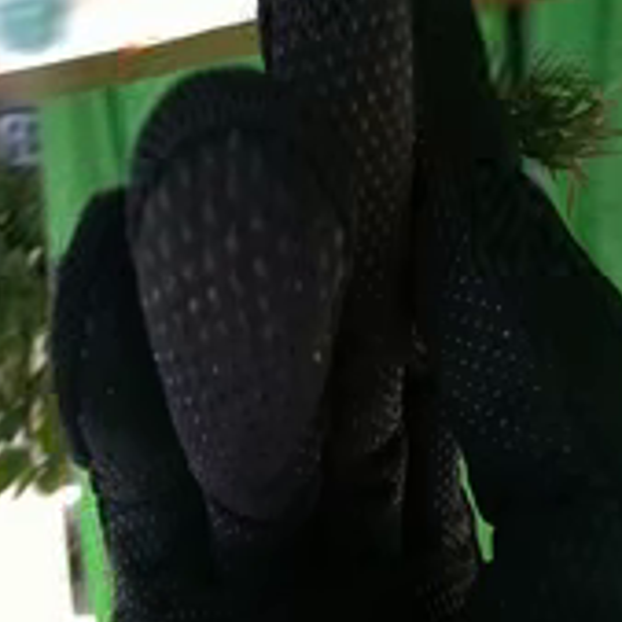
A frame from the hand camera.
The 3D distance between point (x=64, y=579) and point (x=16, y=241) comes to 1.53 m.
Of point (x=64, y=579) and point (x=31, y=86), the one nearer the lens is point (x=31, y=86).
Out of point (x=16, y=241) and point (x=620, y=218), the one further from the camera is point (x=16, y=241).
